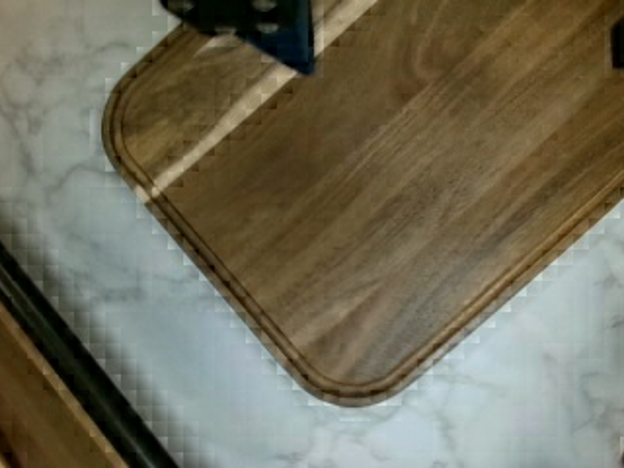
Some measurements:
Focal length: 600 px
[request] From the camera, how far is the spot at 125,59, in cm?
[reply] 47.6 centimeters
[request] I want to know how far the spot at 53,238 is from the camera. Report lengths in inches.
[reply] 18.4 inches
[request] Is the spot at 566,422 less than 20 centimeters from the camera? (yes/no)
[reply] No
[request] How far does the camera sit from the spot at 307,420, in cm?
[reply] 42.6 centimeters
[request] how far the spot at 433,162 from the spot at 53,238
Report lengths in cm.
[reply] 29.1 centimeters
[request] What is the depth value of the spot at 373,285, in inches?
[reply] 16.5 inches
